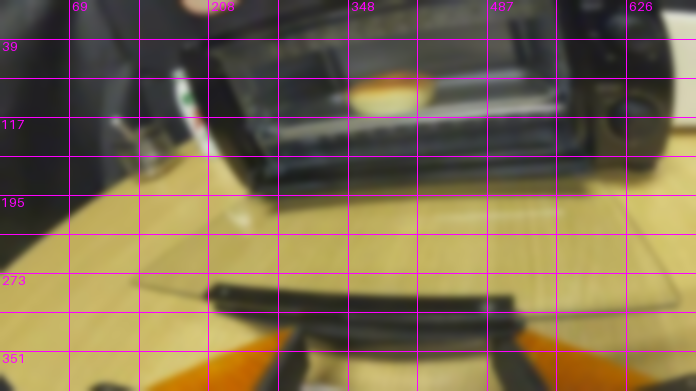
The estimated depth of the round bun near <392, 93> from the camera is 11.8 in.
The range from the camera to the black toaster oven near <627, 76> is 7.6 in.
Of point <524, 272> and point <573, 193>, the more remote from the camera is point <573, 193>.
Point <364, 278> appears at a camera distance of 9.3 in.
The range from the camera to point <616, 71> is 7.6 in.
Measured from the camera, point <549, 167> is 9.9 in away.
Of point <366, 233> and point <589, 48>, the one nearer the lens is point <589, 48>.
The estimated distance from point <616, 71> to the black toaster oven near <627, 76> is 0.4 in.
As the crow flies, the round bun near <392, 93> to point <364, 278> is 6.7 in.
